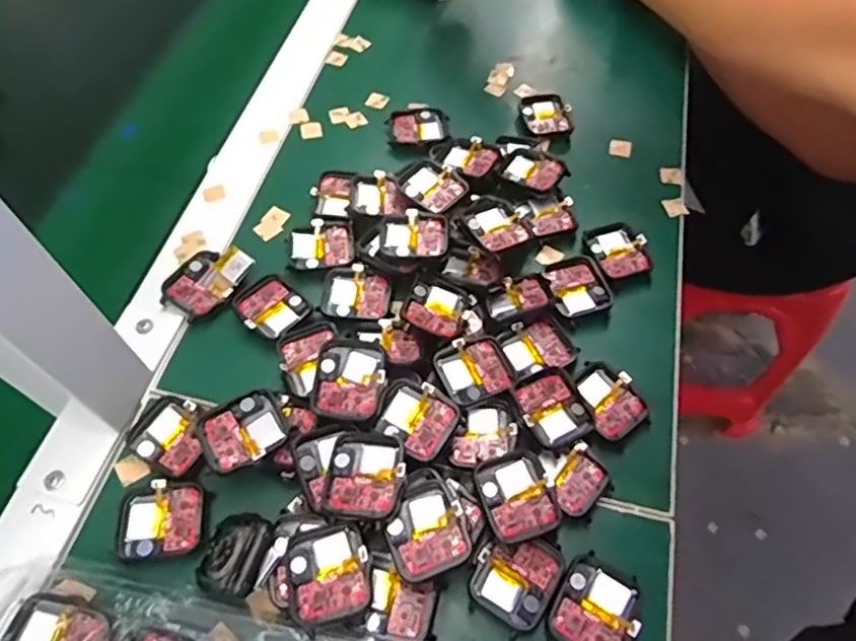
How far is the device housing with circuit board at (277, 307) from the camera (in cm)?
37.3
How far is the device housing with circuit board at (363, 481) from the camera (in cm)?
29.7
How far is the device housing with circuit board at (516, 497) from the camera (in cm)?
31.0
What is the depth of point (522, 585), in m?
0.29
